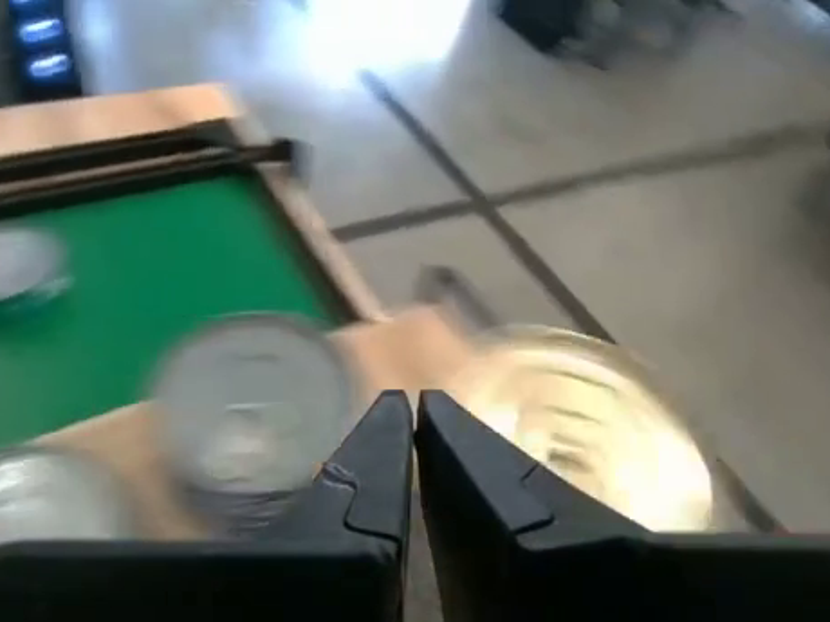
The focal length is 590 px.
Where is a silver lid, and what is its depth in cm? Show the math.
Location: (249, 390)
Edges: (169, 467), (337, 355)
Size in pixels = √((337 - 169)² + (467 - 355)²) = 202 px
True size ≈ 8.1 cm
Distance = focal length × true size / size in pixels = 590 × 8.1 / 202 = 23.7 cm
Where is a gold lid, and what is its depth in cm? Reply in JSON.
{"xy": [585, 424], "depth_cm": 17.8}
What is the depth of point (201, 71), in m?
2.429
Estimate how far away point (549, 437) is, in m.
0.173
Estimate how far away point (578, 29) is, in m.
3.022
